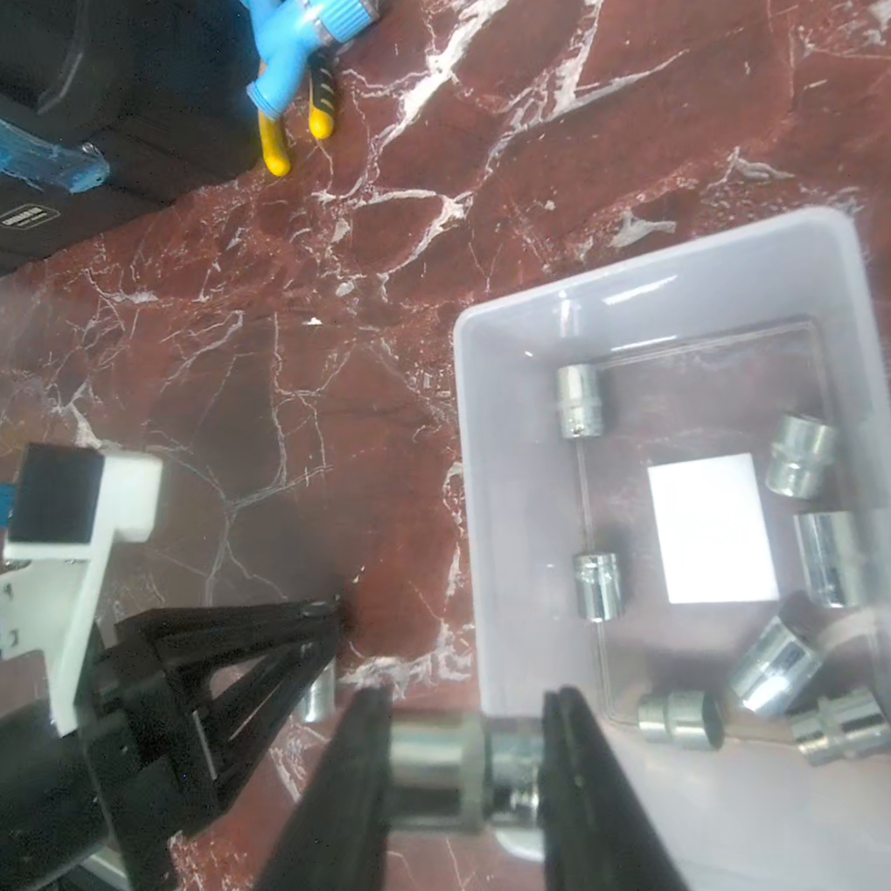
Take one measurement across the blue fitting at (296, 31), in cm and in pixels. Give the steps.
True size ~ 6.4 cm
Edge pixels: (253, 37), (370, 23)
Size in the image = sqrt((370 - 253)**2 + (37 - 23)**2) = 118 px
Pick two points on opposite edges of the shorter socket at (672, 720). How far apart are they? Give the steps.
True size ~ 2.6 cm
Edge pixels: (638, 720), (721, 720)
Size in the image = 721 - 638 = 83 px
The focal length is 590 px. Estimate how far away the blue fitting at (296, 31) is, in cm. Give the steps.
Depth = focal length * true size / size in the image = 590 * 6.4 / 118 = 32.0 cm
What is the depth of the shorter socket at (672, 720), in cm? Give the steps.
Depth = focal length * true size / size in the image = 590 * 2.6 / 83 = 18.5 cm
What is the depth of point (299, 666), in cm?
27.0
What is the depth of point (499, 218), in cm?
27.2
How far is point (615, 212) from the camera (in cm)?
24.2
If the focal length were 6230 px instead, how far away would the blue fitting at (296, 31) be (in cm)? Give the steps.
Depth = focal length * true size / size in the image = 6230 * 6.4 / 118 = 337.9 cm
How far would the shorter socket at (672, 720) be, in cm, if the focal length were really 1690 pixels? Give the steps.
Depth = focal length * true size / size in the image = 1690 * 2.6 / 83 = 52.9 cm
